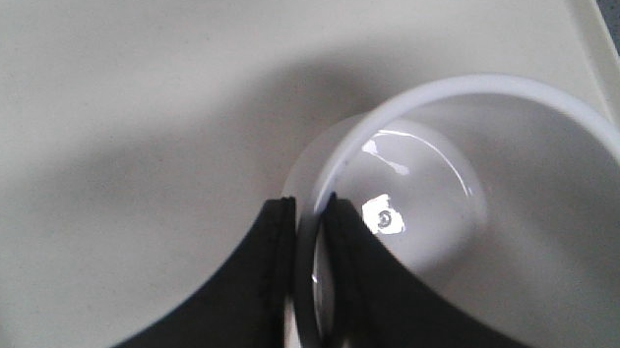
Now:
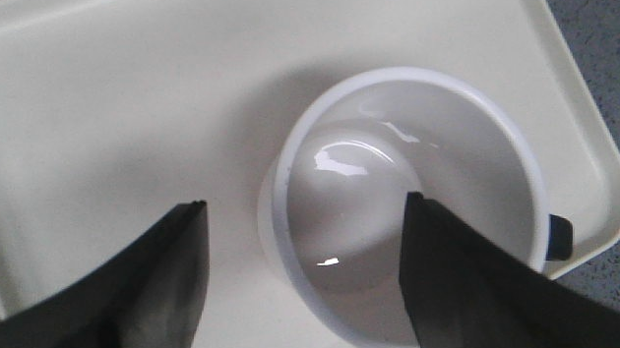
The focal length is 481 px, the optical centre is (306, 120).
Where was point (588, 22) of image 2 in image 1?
out of view
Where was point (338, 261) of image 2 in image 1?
hidden
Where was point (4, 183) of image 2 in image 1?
out of view
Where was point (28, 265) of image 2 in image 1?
out of view
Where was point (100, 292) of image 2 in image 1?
on the gripper
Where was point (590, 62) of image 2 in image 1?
out of view
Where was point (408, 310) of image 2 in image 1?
on the gripper
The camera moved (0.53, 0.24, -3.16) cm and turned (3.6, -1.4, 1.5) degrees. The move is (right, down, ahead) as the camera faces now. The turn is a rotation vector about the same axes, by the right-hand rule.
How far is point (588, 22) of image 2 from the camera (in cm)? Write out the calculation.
In image 1: out of view, so can't triangulate
Depth by eye ≈ 29.1 cm
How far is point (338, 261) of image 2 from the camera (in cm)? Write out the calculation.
In image 1: hidden, so can't triangulate
Depth by eye ≈ 23.3 cm
